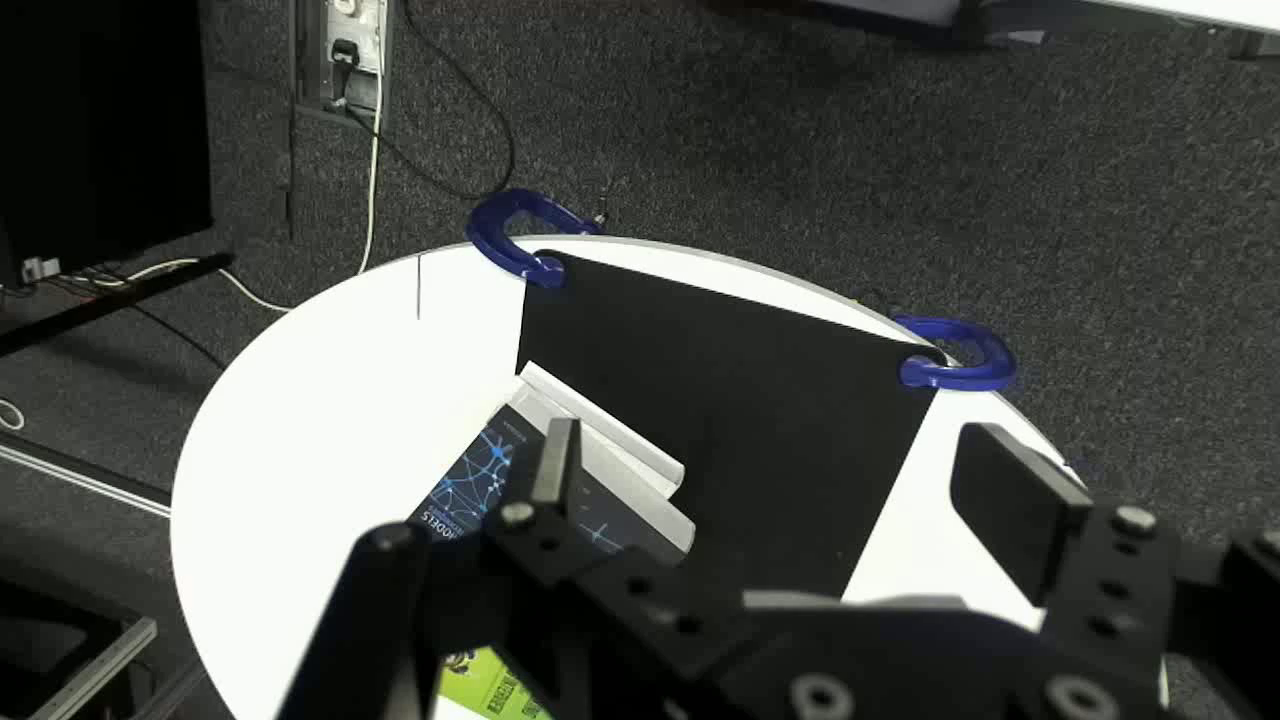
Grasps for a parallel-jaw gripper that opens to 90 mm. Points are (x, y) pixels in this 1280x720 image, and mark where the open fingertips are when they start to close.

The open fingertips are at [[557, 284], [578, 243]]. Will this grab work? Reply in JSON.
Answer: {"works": false, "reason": "slips"}

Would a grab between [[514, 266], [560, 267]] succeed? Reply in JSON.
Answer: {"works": false, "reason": "finger_hits_object"}

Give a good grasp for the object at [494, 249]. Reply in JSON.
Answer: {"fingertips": [[494, 274], [531, 223]]}

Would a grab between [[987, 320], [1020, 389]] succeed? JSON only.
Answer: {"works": false, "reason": "slips"}

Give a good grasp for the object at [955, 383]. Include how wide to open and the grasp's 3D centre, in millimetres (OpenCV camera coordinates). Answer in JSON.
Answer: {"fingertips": [[953, 342], [958, 398]], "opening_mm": 52, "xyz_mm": [268, 10, 563]}

